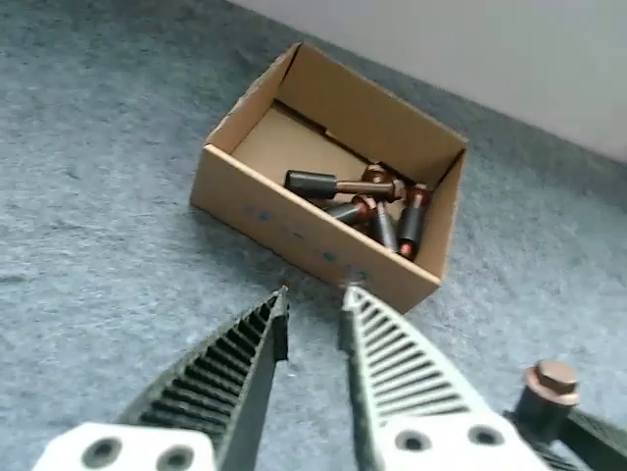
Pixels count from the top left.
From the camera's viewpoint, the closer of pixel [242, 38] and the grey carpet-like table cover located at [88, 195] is the grey carpet-like table cover located at [88, 195].
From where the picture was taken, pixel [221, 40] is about 0.383 meters away.
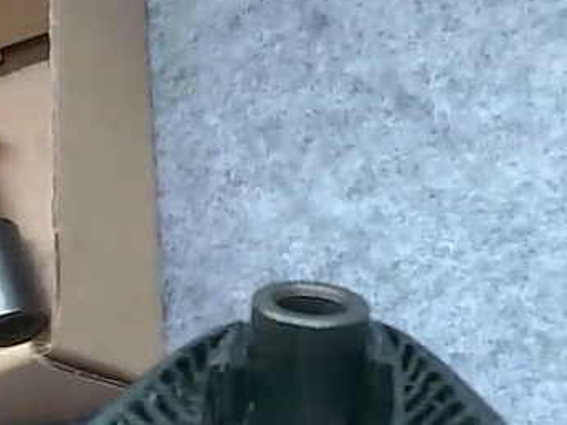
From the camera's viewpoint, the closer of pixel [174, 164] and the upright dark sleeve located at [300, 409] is the upright dark sleeve located at [300, 409].
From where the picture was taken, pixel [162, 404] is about 0.104 meters away.
